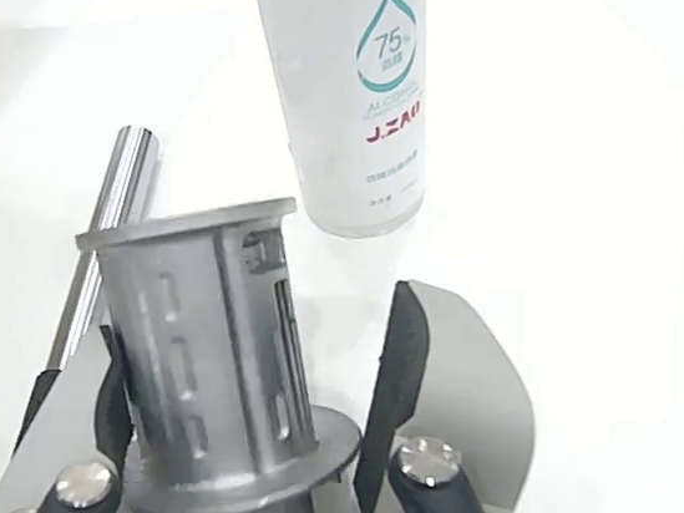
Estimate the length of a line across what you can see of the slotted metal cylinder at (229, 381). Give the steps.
True size ≈ 5.0 cm
Edge pixels: (202, 211), (250, 510)
Apparent size = √((250 - 202)² + (510 - 211)²) = 303 px
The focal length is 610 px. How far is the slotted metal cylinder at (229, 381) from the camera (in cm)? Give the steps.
Depth = focal length · true size / apparent size = 610 · 5.0 / 303 = 10.1 cm
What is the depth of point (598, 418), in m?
0.14
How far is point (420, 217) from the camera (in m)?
0.18
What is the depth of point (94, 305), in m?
0.19
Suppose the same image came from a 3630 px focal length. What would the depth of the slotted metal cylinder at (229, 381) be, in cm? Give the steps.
Depth = focal length · true size / apparent size = 3630 · 5.0 / 303 = 59.9 cm
